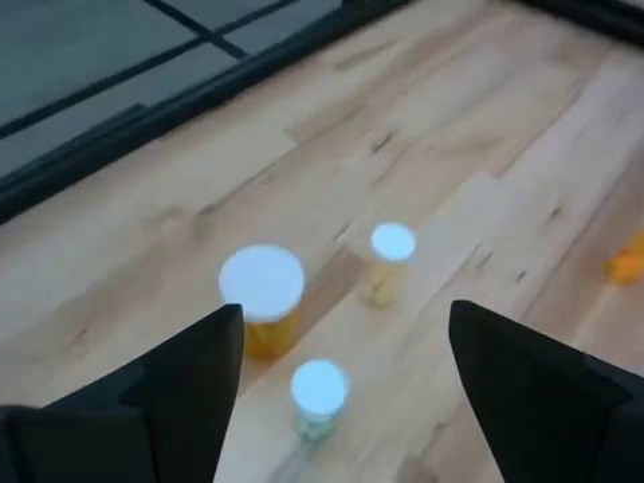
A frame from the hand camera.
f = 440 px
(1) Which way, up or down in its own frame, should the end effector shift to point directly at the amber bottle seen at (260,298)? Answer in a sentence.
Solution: To aim directly at the amber bottle seen at (260,298), the end effector must shift, in its own frame, down.
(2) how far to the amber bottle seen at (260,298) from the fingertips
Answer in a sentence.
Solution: The amber bottle seen at (260,298) is located 12.1cm from the end effector's fingertips.
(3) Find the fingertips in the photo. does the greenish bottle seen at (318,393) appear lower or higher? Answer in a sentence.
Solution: In the photo, the greenish bottle seen at (318,393) appears lower than the fingertips.
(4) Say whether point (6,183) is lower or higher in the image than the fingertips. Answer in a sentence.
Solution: In the image, point (6,183) appears higher than the fingertips.
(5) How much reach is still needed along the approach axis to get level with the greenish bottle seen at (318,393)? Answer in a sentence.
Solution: Looking down the gripper's axis, the fingertips are behind the greenish bottle seen at (318,393) by 7.0cm.
